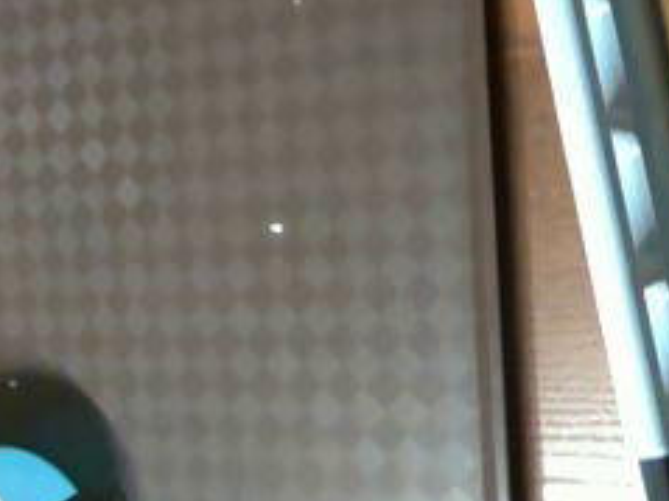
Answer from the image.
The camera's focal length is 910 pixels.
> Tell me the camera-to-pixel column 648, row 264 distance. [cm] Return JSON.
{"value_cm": 21.6}
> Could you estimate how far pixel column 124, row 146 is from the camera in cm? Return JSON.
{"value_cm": 40.1}
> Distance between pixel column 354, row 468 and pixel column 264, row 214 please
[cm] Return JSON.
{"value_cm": 10.4}
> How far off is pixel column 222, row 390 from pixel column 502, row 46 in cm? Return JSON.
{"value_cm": 17.7}
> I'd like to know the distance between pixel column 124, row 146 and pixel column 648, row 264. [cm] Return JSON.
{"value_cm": 25.0}
